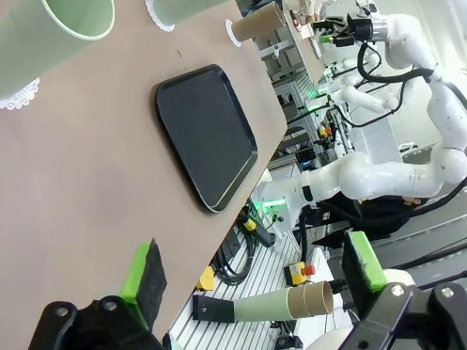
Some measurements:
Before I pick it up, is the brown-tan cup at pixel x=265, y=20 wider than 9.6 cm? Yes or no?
no
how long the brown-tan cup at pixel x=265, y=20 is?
16.0 cm
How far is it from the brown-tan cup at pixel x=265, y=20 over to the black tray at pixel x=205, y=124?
47.3 cm
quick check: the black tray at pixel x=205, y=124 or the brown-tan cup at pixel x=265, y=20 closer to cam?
the black tray
